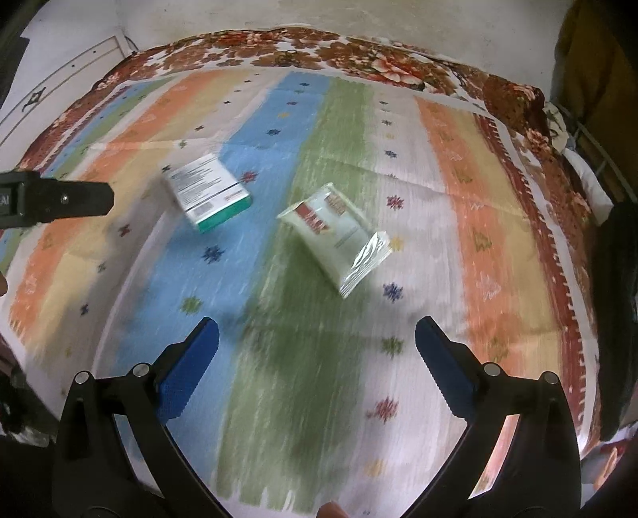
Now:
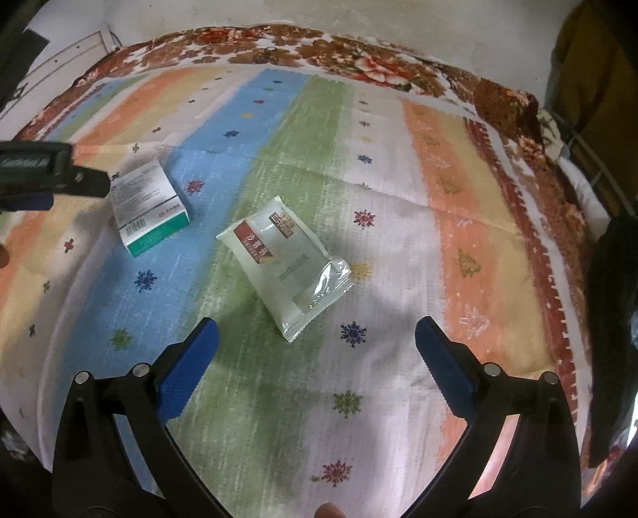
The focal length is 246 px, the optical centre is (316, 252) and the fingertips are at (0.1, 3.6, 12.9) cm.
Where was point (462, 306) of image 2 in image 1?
[477, 273]
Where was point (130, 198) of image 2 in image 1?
[193, 185]
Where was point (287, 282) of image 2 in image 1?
[341, 250]
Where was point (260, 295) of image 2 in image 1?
[319, 260]
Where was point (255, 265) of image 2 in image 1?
[314, 236]
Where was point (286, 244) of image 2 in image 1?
[340, 219]
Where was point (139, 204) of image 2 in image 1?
[203, 190]
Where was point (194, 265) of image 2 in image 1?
[258, 240]
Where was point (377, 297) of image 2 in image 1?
[409, 263]
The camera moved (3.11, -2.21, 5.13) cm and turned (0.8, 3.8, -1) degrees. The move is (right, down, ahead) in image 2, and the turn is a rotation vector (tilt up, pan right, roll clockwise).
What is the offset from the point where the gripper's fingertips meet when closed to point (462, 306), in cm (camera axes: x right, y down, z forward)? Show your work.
In image 1: (477, 273)
Lens distortion: too large to triangulate
Depth ≈ 21.6 cm
Right of the camera ≈ 15.0 cm
Down from the camera ≈ 5.6 cm
Offset = (right, down, depth) - fingertips = (15.0, 5.6, 21.6) - (0.1, 3.6, 12.9) = (14.9, 2.0, 8.7) cm
Between the fingers? no
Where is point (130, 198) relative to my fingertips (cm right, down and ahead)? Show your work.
In image 1: (193, 185)
Lens distortion: too large to triangulate
Depth ≈ 19.5 cm
Right of the camera ≈ -19.1 cm
Down from the camera ≈ -5.6 cm
Offset = (right, down, depth) - fingertips = (-19.1, -5.6, 19.5) - (0.1, 3.6, 12.9) = (-19.2, -9.2, 6.6) cm
Between the fingers? no
